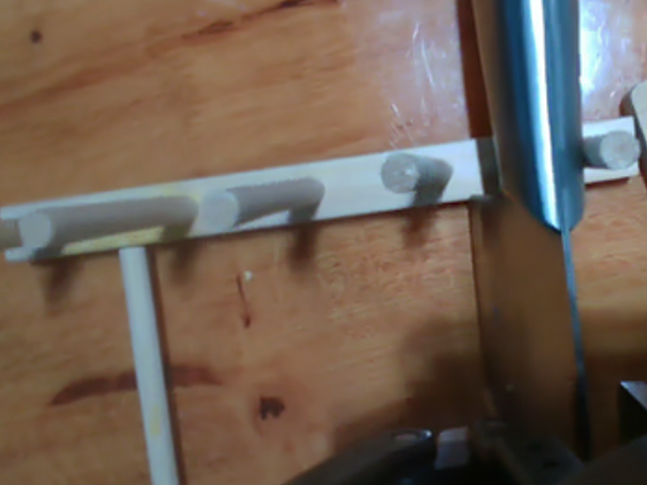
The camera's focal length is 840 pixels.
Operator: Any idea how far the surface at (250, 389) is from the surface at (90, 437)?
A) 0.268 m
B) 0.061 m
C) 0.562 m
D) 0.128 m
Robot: B)
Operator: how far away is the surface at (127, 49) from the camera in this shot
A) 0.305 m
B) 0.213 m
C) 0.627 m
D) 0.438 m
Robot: A)
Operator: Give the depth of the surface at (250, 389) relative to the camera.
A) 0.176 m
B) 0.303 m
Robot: B)
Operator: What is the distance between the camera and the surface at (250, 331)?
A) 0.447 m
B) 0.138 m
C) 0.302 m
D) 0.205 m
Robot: C)
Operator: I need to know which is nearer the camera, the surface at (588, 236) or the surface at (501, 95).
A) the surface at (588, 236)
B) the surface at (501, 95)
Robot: B)
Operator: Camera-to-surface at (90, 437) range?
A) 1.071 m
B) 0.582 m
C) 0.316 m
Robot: C)
